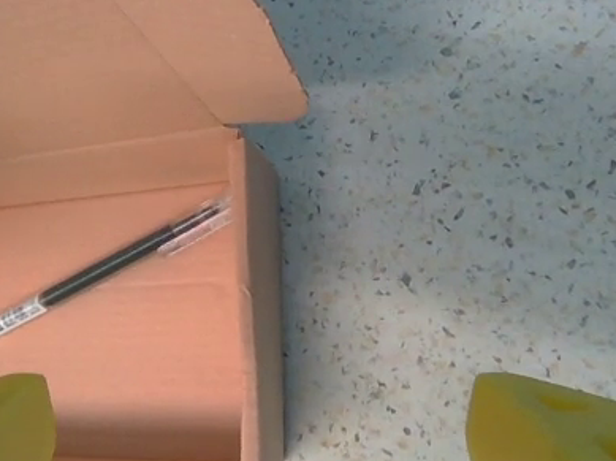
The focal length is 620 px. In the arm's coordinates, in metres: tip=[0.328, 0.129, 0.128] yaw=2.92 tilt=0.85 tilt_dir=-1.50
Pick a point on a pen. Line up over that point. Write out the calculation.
Pen: pixel (81, 279)
Where the gripper would land: (371, 399)
Gap right in the picture ~ -0.108 m
Gap up in the picture ~ 0.044 m
Picture right, in the arm's axes = (cos(yaw), sin(yaw)) = (cos(2.92), sin(2.92)) = (-0.976, 0.220)
Picture up, in the arm's axes = (-sin(yaw), cos(yaw)) = (-0.220, -0.976)
Move = gap right * picture right + gap up * picture up = -0.108 * (-0.976, 0.220) + 0.044 * (-0.220, -0.976) = (0.096, -0.067) m
Target = tip + move = (0.328, 0.129) + (0.096, -0.067) = (0.424, 0.062) m
Distance to move = sqrt(0.096**2 + (-0.067)**2) = 0.117 m
Lined up before moving (within 0.02 m)? 0.117 >= 0.02, so no
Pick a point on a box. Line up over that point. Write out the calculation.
Box: pixel (136, 335)
Where the gripper would land: (371, 399)
Gap right in the picture ~ -0.085 m
Gap up in the picture ~ 0.023 m
Picture right, in the arm's axes = (cos(yaw), sin(yaw)) = (cos(2.92), sin(2.92)) = (-0.976, 0.220)
Picture up, in the arm's axes = (-sin(yaw), cos(yaw)) = (-0.220, -0.976)
Move = gap right * picture right + gap up * picture up = -0.085 * (-0.976, 0.220) + 0.023 * (-0.220, -0.976) = (0.078, -0.041) m
Target = tip + move = (0.328, 0.129) + (0.078, -0.041) = (0.406, 0.088) m
Distance to move = sqrt(0.078**2 + (-0.041)**2) = 0.088 m
Lined up before moving (within 0.02 m)? 0.088 >= 0.02, so no
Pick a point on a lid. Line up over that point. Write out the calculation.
Lid: pixel (10, 57)
Where the gripper would land: (371, 399)
Gap right in the picture ~ -0.071 m
Gap up in the picture ~ 0.083 m
Picture right, in the arm's axes = (cos(yaw), sin(yaw)) = (cos(2.92), sin(2.92)) = (-0.976, 0.220)
Picture up, in the arm's axes = (-sin(yaw), cos(yaw)) = (-0.220, -0.976)
Move = gap right * picture right + gap up * picture up = -0.071 * (-0.976, 0.220) + 0.083 * (-0.220, -0.976) = (0.051, -0.097) m
Target = tip + move = (0.328, 0.129) + (0.051, -0.097) = (0.379, 0.032) m
Distance to move = sqrt(0.051**2 + (-0.097)**2) = 0.110 m
Lined up before moving (within 0.02 m)? 0.110 >= 0.02, so no
